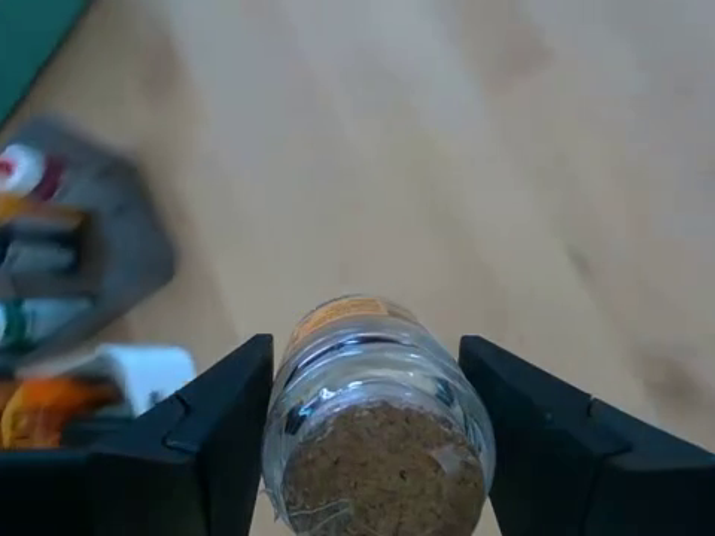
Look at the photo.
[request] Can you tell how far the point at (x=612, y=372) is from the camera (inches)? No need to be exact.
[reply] 12 inches.
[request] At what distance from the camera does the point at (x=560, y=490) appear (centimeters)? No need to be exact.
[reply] 7 centimeters.
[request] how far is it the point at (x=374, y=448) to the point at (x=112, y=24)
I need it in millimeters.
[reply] 475 millimeters.
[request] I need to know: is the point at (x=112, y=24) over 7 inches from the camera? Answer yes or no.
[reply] Yes.
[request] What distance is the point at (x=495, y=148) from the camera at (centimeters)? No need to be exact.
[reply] 32 centimeters.
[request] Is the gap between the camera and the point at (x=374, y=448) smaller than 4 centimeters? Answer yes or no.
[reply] No.
